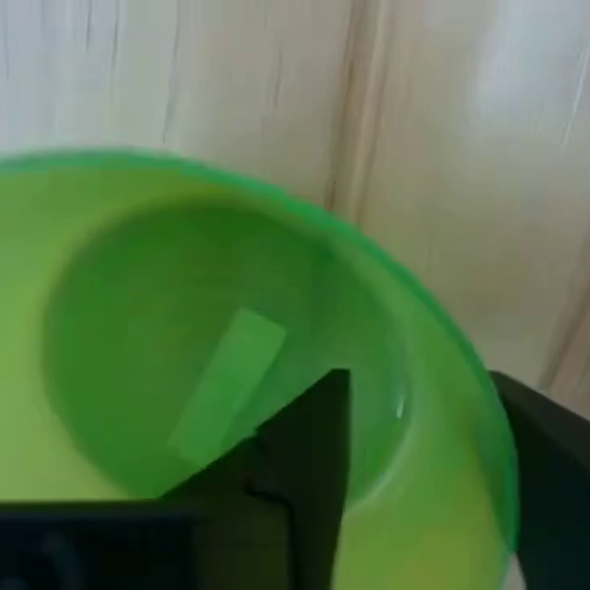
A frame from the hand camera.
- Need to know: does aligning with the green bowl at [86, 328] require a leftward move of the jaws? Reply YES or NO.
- YES
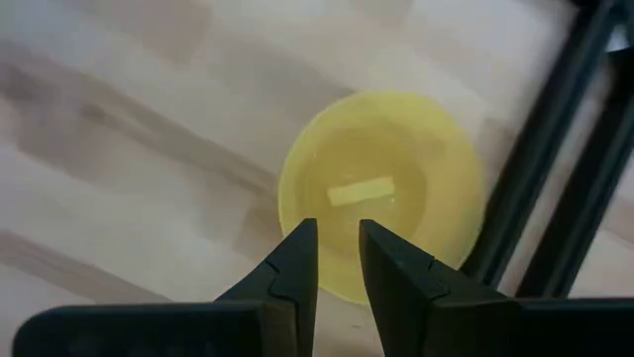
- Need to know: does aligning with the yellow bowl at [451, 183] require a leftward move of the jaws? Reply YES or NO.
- NO
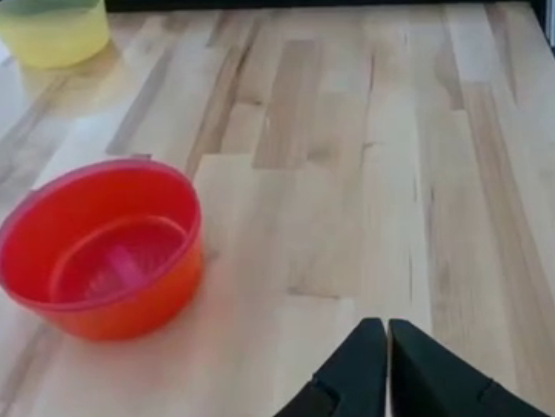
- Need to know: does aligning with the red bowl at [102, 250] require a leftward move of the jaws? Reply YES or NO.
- YES
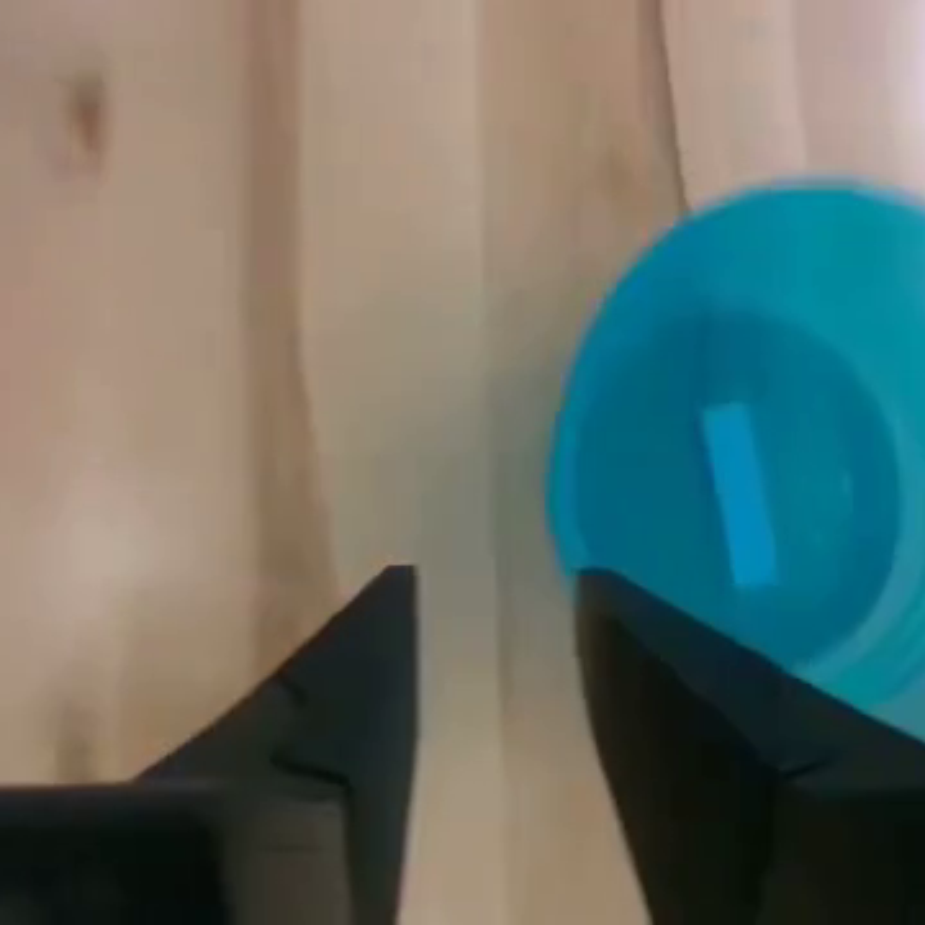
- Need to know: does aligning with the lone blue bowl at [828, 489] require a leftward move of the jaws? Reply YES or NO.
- NO
